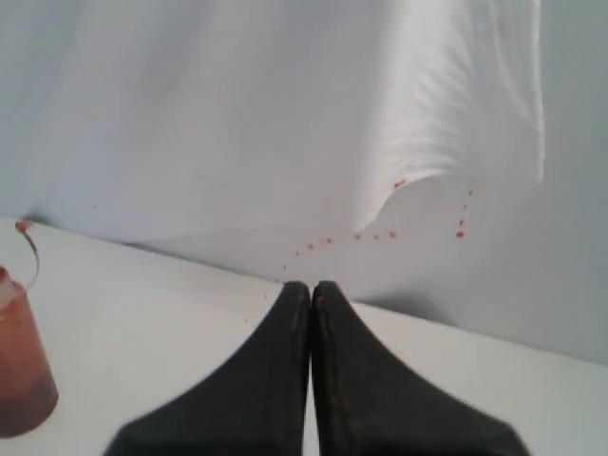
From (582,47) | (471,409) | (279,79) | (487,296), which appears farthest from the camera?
(487,296)

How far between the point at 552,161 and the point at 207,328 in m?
0.45

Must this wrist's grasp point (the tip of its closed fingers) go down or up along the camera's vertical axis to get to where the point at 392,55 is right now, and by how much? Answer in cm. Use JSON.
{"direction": "up", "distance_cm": 17.4}

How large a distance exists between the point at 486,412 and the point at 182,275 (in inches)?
17.12

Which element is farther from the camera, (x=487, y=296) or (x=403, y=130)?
(x=487, y=296)

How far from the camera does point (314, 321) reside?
0.10 m

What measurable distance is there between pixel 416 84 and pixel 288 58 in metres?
0.14

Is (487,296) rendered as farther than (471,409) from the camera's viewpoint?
Yes

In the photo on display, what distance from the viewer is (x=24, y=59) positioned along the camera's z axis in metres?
0.60

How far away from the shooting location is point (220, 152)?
0.59m

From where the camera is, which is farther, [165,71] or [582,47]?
[165,71]

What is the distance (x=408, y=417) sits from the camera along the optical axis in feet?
0.19

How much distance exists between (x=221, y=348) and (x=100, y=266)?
0.822ft

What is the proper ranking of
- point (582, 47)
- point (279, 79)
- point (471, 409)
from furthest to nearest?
1. point (279, 79)
2. point (582, 47)
3. point (471, 409)

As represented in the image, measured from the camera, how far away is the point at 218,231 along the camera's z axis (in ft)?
2.22

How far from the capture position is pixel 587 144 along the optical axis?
0.46 meters

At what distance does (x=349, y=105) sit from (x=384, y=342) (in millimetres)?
306

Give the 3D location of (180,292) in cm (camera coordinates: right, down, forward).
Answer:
(-17.2, 11.6, 66.0)

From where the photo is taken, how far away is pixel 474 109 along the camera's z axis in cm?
46.7

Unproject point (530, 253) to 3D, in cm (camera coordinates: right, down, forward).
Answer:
(26.4, 5.1, 54.9)

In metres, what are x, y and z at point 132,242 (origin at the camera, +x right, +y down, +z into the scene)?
(-0.268, 0.052, 0.739)

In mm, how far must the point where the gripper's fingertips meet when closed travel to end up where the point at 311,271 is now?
544

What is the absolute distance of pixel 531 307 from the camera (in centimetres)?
58.4

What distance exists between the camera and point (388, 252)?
60.8 cm

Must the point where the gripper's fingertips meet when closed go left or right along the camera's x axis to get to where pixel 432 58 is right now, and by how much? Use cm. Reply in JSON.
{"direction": "right", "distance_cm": 11.9}

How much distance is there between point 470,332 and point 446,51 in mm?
374

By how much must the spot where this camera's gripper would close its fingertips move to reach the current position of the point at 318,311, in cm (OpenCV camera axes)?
(0.2, -1.2, -2.1)
